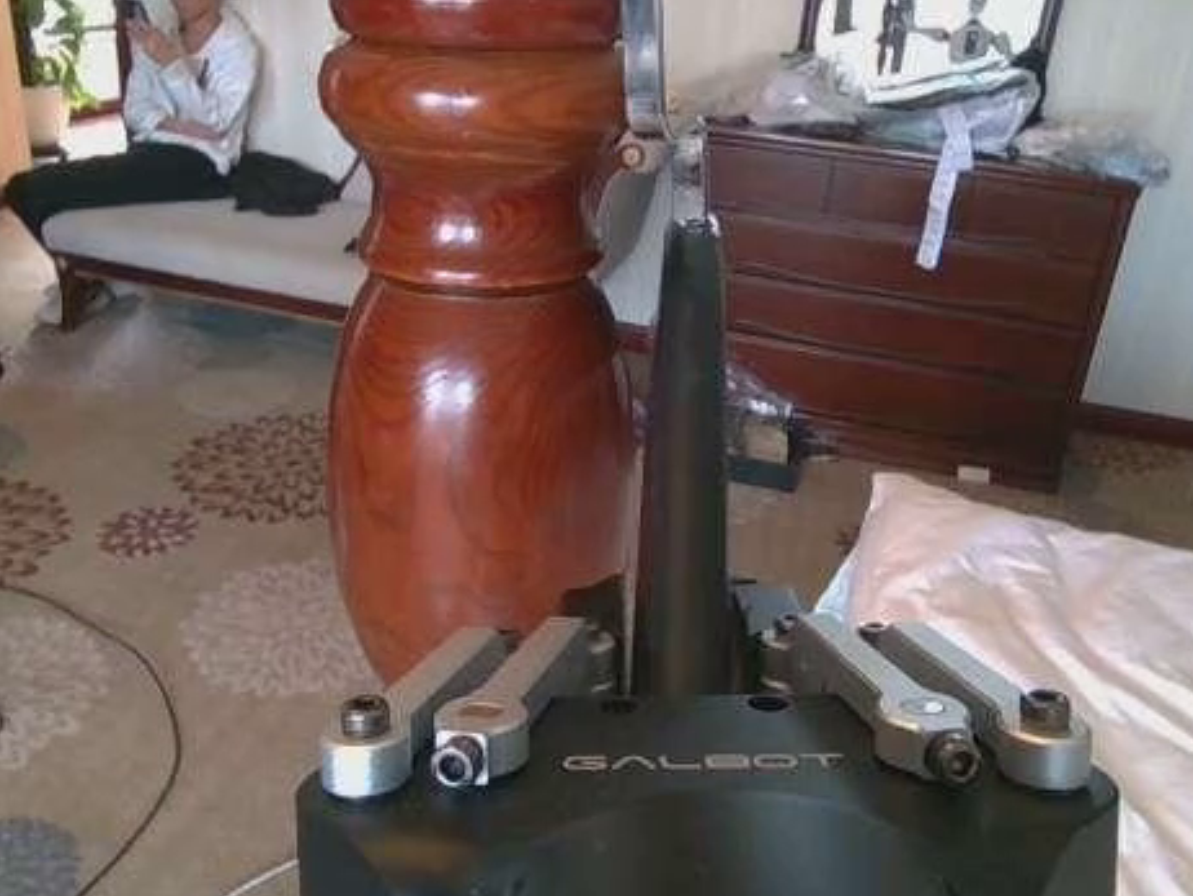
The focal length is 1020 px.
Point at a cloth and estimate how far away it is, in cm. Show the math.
Location: (202, 89)
Opposite edges: (133, 72), (249, 96)
Size in the image = sqrt((249 - 133)^2 + (96 - 72)^2) = 118 px
Physical size ≈ 40.8 cm
Distance from the camera = focal length * physical size / size in the image = 1020 * 40.8 / 118 = 352.7 cm
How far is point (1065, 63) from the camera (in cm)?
293.7
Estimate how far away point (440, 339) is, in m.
0.245
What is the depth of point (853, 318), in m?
2.858
